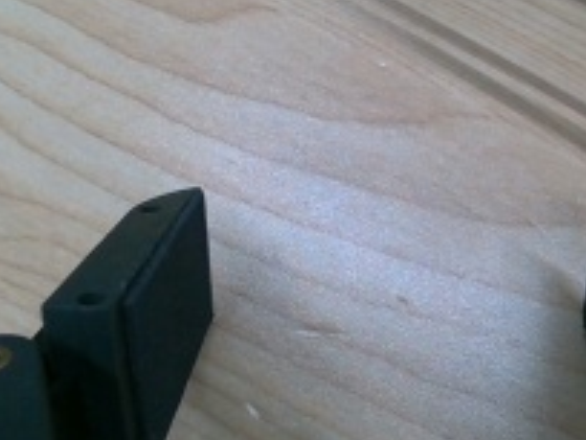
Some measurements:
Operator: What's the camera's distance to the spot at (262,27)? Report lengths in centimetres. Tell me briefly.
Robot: From where the picture was taken, the spot at (262,27) is about 13.8 cm away.
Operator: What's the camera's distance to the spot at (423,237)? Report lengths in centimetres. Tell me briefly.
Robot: From where the picture was taken, the spot at (423,237) is about 11.1 cm away.
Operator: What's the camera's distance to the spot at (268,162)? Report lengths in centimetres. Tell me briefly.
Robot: From where the picture was taken, the spot at (268,162) is about 12.2 cm away.
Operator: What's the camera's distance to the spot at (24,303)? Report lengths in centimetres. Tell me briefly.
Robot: From where the picture was taken, the spot at (24,303) is about 11.1 cm away.
